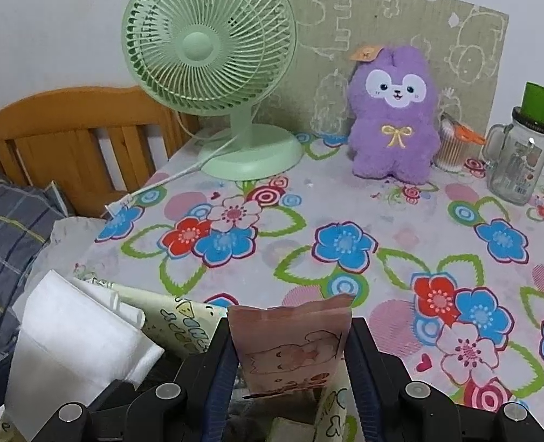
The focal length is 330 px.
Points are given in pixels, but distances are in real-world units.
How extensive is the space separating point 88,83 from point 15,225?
418 millimetres

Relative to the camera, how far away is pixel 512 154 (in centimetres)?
38.4

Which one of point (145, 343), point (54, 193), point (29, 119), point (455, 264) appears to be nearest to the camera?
point (145, 343)

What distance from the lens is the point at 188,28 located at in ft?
1.046

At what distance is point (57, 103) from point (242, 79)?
60.6 centimetres

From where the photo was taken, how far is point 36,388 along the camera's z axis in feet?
0.351

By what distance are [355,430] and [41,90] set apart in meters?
0.986

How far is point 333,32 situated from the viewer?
487 millimetres

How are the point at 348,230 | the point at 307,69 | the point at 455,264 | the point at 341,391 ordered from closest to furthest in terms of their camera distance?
the point at 341,391, the point at 455,264, the point at 348,230, the point at 307,69

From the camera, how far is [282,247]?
37.7 centimetres

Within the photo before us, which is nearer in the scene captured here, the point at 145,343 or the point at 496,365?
the point at 145,343

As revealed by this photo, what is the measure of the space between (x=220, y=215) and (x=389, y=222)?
21.7cm

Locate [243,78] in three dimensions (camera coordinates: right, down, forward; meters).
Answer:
(-0.035, -0.169, 0.369)

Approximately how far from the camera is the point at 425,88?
0.432 metres

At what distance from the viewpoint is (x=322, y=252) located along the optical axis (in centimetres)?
36.6

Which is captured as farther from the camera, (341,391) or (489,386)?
(489,386)

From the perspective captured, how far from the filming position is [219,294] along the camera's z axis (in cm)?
32.9

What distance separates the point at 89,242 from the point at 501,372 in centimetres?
61.7

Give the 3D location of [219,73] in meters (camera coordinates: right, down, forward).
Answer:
(-0.063, -0.173, 0.358)

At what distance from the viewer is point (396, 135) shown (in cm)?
43.6

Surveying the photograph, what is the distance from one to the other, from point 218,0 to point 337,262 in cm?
31.9

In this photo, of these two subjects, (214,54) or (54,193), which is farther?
(54,193)

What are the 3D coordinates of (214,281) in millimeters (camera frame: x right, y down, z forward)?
(-61, 63, 344)
